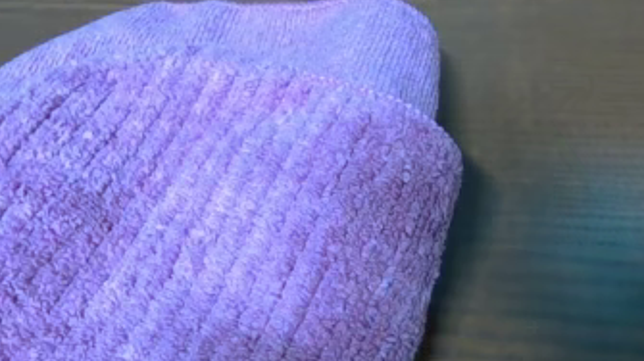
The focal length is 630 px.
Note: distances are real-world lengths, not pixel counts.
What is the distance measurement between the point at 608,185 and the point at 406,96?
0.083 m

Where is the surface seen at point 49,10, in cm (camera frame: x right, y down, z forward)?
(-13.2, -8.3, 34.3)

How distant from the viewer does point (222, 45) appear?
0.697 ft

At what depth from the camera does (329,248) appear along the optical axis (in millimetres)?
158

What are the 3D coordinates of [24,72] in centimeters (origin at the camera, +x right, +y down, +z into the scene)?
(-8.7, -3.2, 20.6)

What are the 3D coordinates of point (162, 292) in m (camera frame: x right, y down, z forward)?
(-0.039, 0.029, 0.165)

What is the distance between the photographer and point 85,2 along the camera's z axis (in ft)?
1.116

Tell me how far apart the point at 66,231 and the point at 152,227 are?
0.073 feet

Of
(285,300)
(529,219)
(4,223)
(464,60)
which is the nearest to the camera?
(285,300)

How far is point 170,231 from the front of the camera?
172 mm

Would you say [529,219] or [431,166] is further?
[529,219]

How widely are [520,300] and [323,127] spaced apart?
0.276 ft

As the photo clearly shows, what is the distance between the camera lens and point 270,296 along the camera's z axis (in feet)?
0.516

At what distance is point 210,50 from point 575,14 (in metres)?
0.157

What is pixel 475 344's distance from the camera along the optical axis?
0.187 m

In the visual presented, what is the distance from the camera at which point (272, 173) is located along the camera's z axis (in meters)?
0.168

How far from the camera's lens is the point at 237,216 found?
0.547 feet

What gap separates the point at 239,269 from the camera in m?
0.162

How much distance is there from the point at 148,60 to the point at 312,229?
0.077 meters

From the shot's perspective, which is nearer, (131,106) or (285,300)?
(285,300)

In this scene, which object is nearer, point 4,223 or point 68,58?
point 4,223

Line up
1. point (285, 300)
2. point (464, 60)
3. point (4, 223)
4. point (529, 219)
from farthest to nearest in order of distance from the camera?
point (464, 60), point (529, 219), point (4, 223), point (285, 300)

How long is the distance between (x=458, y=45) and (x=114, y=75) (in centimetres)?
13.9
